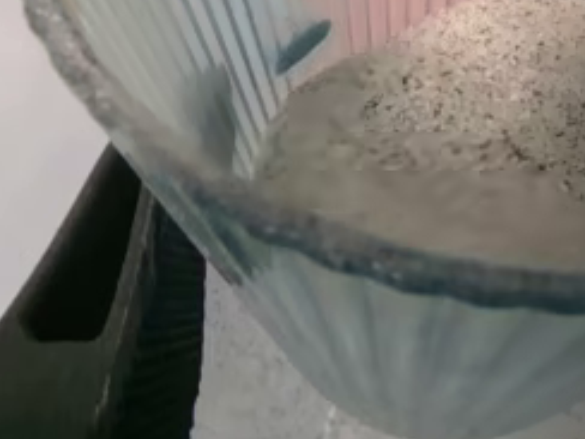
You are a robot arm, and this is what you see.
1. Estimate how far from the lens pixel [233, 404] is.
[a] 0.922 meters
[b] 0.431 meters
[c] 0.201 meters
b
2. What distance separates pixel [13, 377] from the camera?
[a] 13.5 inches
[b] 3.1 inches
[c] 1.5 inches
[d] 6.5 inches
b
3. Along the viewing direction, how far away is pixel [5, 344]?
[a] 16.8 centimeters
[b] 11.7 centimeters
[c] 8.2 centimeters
c
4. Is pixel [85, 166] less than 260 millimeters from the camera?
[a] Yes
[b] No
b
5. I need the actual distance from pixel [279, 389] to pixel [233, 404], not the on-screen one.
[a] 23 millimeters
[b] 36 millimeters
b
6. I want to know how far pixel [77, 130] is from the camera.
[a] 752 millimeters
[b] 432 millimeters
b
